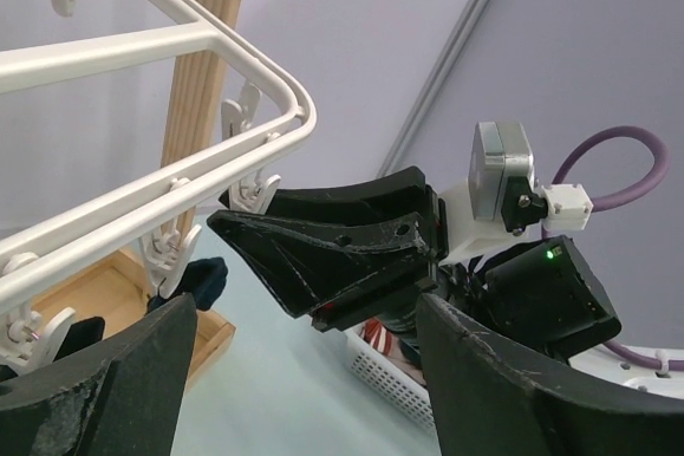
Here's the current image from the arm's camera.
the white clip at <31, 353> lateral offset: Left: 11.2 cm.
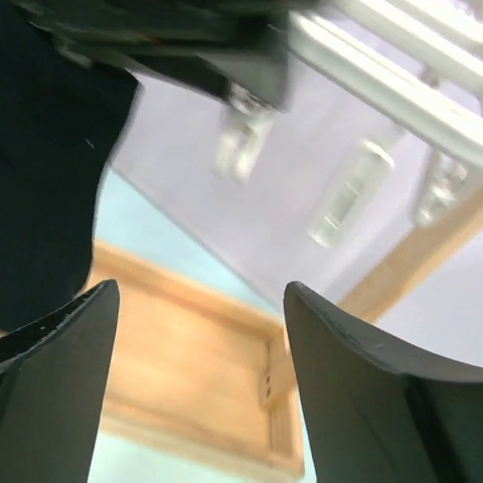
the black sock at <39, 123> lateral offset: Left: 7.7 cm.
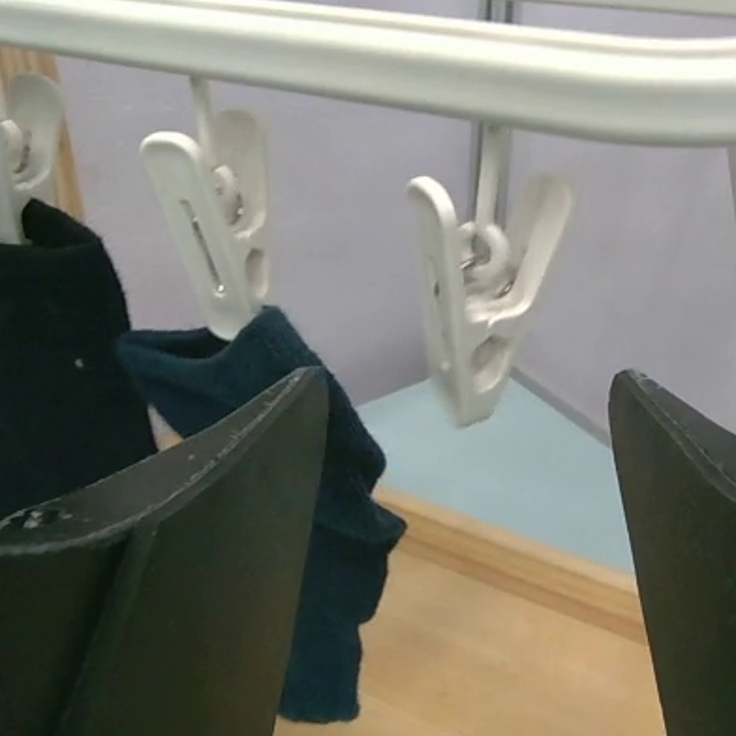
the white clip at <2, 153> lateral offset: Left: 12.9 cm.
